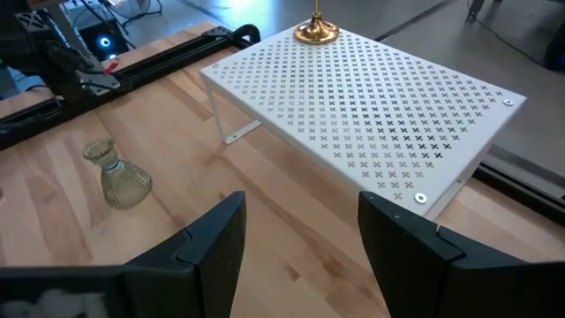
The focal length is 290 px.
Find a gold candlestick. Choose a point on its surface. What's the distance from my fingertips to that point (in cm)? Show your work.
Where the fingertips would meet: at (308, 204), depth ≈ 10.9 cm
Gold candlestick: at (319, 32), depth ≈ 41.0 cm
Forward = object depth - fingertip depth = 41.0 - 10.9 = 30.1 cm
Right of the fingertips ≈ 4.4 cm
Down from the fingertips ≈ -19.6 cm
Total distance = sqrt(forward^2 + right^2 + down^2) = sqrt(30.1^2 + 4.4^2 + (-19.6)^2) = 36.2 cm
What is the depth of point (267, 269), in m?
0.336
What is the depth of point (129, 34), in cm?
276.7
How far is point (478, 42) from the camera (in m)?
2.274
